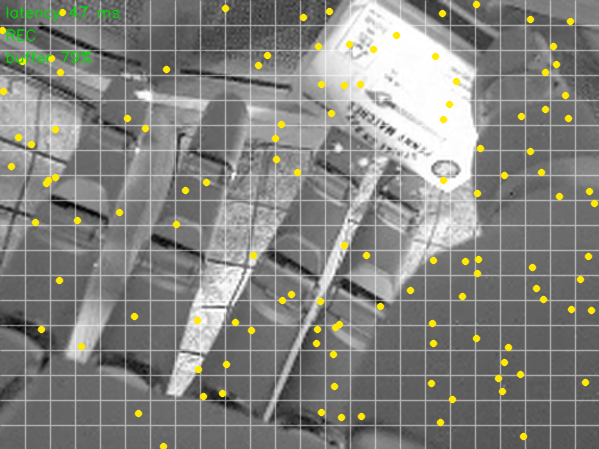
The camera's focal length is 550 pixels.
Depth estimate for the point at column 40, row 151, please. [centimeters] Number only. 63.2
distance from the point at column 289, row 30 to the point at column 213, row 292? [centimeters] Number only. 29.7
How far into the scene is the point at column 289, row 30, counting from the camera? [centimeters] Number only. 65.9
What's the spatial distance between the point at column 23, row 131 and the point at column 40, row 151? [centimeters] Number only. 2.7
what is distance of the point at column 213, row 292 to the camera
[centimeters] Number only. 64.4
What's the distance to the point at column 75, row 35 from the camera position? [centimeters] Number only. 65.0
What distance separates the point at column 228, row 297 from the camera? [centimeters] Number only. 65.3
